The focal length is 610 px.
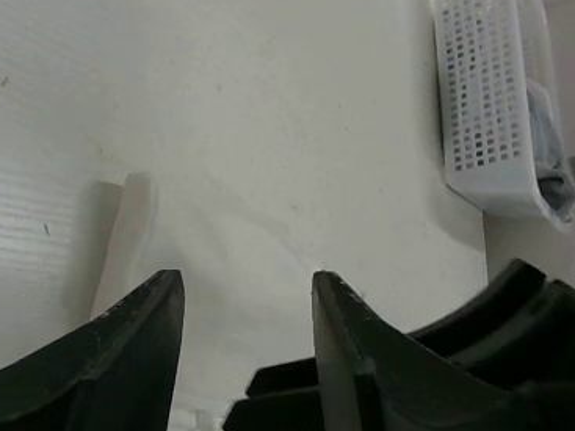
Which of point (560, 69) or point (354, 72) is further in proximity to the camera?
point (560, 69)

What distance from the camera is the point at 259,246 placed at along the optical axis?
0.39m

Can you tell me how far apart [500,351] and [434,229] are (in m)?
0.49

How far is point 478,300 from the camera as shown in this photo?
237 mm

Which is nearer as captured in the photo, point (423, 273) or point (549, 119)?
point (423, 273)

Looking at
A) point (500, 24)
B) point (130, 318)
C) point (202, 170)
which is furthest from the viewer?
point (500, 24)

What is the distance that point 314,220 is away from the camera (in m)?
0.45

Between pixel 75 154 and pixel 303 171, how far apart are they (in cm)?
20.4

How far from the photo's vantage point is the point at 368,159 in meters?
0.55

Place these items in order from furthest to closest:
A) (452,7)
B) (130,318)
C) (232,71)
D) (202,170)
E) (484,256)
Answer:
1. (484,256)
2. (452,7)
3. (232,71)
4. (202,170)
5. (130,318)

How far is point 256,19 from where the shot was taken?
422mm

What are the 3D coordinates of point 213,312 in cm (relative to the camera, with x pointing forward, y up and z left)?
(34.5, -5.5, 4.2)

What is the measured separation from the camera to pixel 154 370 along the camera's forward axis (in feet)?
0.40

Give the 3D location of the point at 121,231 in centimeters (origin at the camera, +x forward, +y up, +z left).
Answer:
(29.0, -0.7, 8.0)

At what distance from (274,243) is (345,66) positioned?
20.3cm

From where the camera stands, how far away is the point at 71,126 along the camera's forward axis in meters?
0.28

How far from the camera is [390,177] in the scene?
0.59 metres

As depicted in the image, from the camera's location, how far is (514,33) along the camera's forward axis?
67.0 centimetres

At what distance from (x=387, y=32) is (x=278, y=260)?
0.33 meters

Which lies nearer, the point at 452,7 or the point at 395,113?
the point at 395,113

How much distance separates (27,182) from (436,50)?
607 mm

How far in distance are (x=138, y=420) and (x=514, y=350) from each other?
12.9 centimetres

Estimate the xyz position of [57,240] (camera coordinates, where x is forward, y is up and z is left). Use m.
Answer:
(0.264, -0.011, 0.101)
